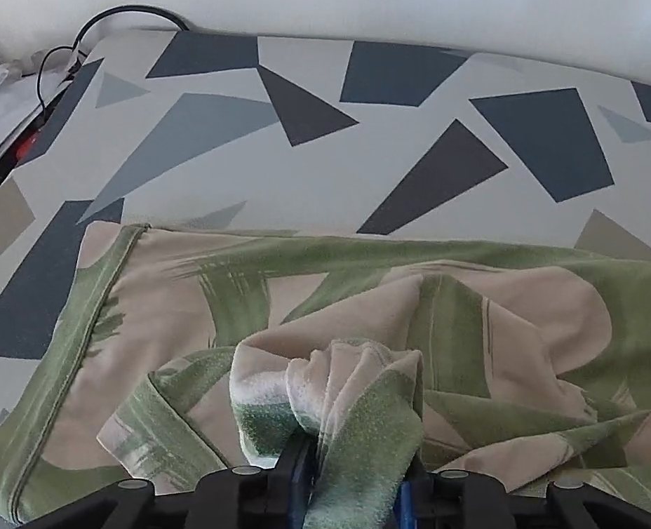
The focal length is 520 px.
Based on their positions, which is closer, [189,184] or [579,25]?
[189,184]

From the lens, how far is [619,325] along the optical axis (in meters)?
0.236

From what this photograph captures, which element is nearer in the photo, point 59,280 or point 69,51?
point 59,280

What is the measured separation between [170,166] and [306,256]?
148mm

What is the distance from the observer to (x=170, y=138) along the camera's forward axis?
1.283ft

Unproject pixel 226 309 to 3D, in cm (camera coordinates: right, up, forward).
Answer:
(-5.2, -2.3, 27.0)

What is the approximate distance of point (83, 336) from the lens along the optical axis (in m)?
0.259

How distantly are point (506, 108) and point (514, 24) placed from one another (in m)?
0.120

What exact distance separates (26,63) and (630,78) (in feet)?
2.239

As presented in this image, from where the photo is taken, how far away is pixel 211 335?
0.261m

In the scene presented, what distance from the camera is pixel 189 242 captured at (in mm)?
299

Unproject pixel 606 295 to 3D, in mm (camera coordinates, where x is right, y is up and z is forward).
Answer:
(145, -13, 243)

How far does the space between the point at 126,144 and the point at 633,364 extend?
0.385 metres

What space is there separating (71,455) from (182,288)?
0.108 meters

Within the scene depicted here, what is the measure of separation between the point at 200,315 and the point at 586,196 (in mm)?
262

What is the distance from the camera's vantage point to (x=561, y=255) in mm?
269

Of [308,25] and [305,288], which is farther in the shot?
[308,25]

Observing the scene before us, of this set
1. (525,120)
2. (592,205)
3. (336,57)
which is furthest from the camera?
(336,57)

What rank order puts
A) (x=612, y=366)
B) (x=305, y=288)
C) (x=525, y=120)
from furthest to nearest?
(x=525, y=120)
(x=305, y=288)
(x=612, y=366)

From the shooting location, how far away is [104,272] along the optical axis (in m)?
0.289

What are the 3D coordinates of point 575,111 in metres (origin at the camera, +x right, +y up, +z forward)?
(0.208, 0.134, 0.395)

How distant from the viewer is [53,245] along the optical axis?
328 millimetres

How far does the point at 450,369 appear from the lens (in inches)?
8.26
